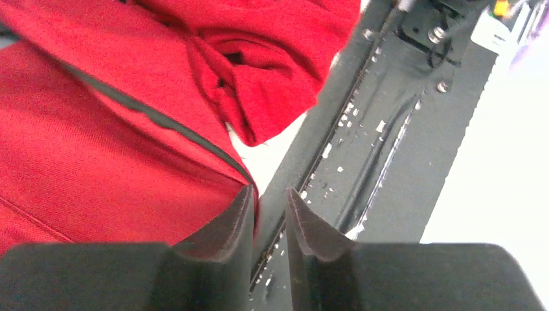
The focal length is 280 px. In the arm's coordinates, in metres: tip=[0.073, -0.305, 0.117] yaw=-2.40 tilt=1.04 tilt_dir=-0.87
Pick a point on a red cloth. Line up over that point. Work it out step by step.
Red cloth: at (261, 54)
Going straight down, the gripper lands at: (264, 198)
Offset right in the image ≈ -0.005 m
Offset up in the image ≈ 0.107 m
Image right, in the arm's axes = (cos(yaw), sin(yaw)) = (cos(-2.40), sin(-2.40)) = (-0.737, -0.675)
Image up, in the arm's axes = (-sin(yaw), cos(yaw)) = (0.675, -0.737)
Move = offset right × image right + offset up × image up = -0.005 × (-0.737, -0.675) + 0.107 × (0.675, -0.737) = (0.076, -0.075) m
New position = tip + move = (0.073, -0.305) + (0.076, -0.075) = (0.149, -0.380) m
Length of the move = √(0.076² + (-0.075)²) = 0.107 m
Already lined up (within 0.02 m)? 0.107 ≥ 0.02, so no
